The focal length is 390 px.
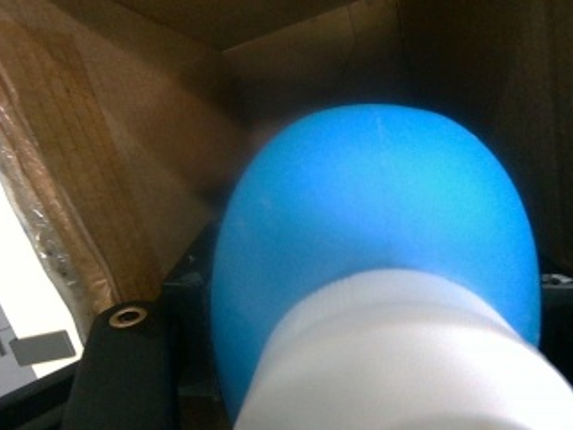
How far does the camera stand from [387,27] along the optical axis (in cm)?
19.3

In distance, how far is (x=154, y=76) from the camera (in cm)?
11.1

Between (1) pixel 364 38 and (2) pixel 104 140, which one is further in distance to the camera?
(1) pixel 364 38

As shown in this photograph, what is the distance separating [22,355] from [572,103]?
1.162 feet

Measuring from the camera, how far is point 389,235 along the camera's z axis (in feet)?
0.221

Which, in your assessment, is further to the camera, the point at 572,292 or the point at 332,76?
the point at 332,76

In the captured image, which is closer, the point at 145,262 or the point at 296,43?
the point at 145,262

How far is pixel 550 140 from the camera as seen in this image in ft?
0.268

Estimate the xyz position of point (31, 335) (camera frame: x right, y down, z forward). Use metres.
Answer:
(-0.183, 0.087, 0.291)

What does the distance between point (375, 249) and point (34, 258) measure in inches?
10.88

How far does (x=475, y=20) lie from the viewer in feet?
0.349

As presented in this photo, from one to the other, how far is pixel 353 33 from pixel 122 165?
153 millimetres

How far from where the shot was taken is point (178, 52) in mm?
133

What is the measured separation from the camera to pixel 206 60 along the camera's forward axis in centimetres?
16.6

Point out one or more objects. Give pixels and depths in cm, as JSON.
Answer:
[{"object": "box", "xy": [68, 162], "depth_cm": 7.0}]

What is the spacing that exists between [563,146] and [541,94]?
0.013 m

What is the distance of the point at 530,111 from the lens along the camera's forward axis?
8.7 centimetres

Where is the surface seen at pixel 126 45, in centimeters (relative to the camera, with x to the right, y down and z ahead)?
(-4.0, -4.2, 9.9)
